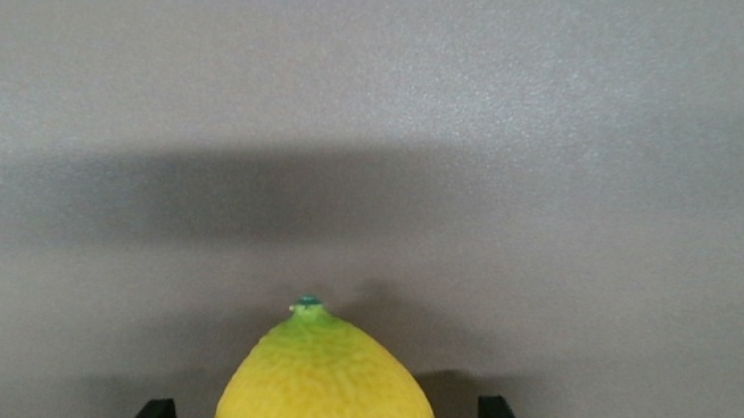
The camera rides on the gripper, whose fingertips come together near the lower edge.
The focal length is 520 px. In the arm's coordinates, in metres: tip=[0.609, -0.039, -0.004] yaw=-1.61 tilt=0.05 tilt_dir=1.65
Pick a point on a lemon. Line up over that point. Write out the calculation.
Lemon: pixel (326, 396)
Where the gripper would land: (328, 405)
Gap right in the picture ~ 0.004 m
Gap up in the picture ~ 0.023 m
Picture right, in the arm's axes = (cos(yaw), sin(yaw)) = (cos(-1.61), sin(-1.61)) = (-0.039, -0.999)
Picture up, in the arm's axes = (-sin(yaw), cos(yaw)) = (0.999, -0.039)
Move = gap right * picture right + gap up * picture up = 0.004 * (-0.039, -0.999) + 0.023 * (0.999, -0.039) = (0.023, -0.005) m
Target = tip + move = (0.609, -0.039) + (0.023, -0.005) = (0.632, -0.044) m
Distance to move = sqrt(0.023**2 + (-0.005)**2) = 0.024 m
Already lined up (within 0.02 m)? 0.024 >= 0.02, so no
